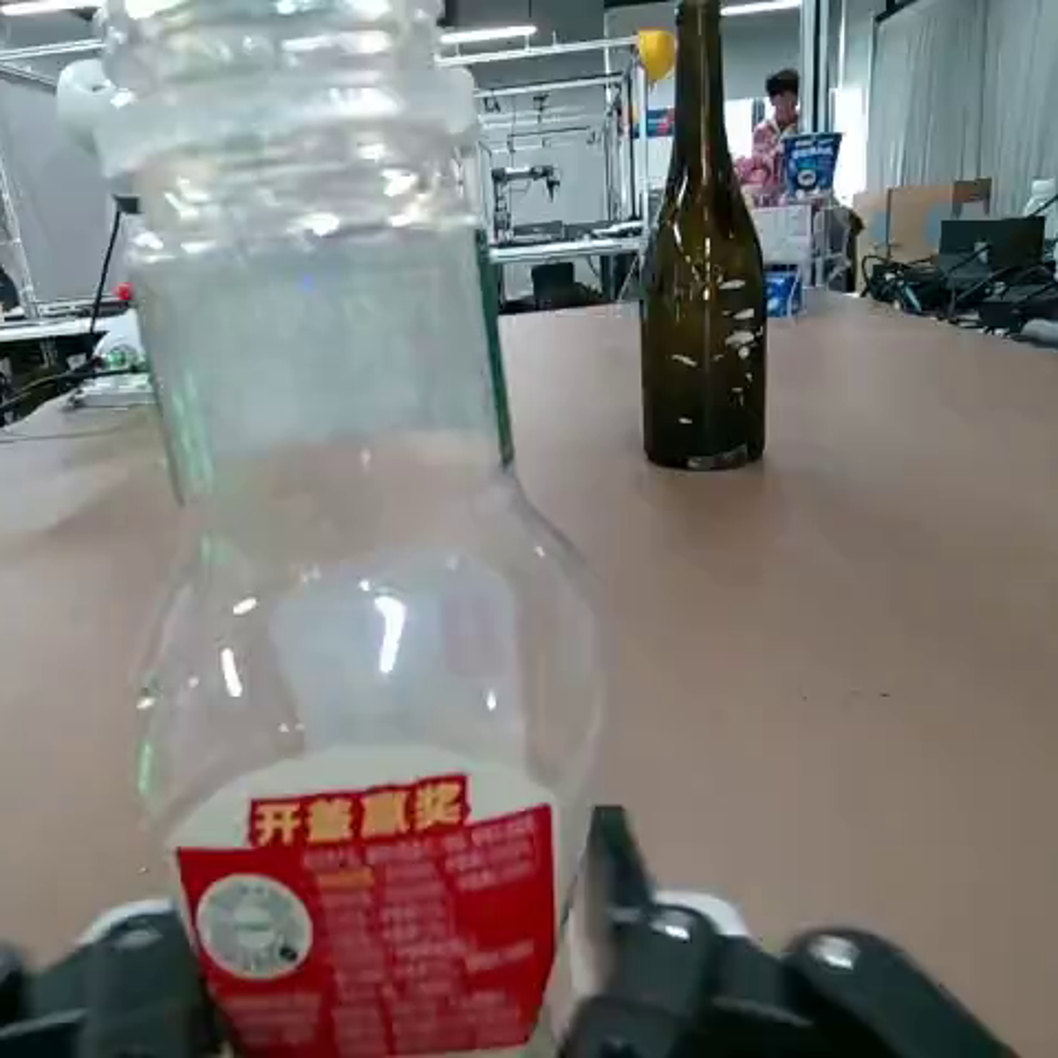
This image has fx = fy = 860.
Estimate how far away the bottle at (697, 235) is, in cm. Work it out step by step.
Physical size ≈ 6.6 cm
Opposite edges: (653, 235), (754, 235)
Size in the image = 754 - 653 = 101 px
Depth = focal length × physical size / size in the image = 860 × 6.6 / 101 = 56.2 cm
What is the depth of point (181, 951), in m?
0.103
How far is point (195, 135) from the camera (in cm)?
7.8
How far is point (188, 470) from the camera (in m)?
0.088
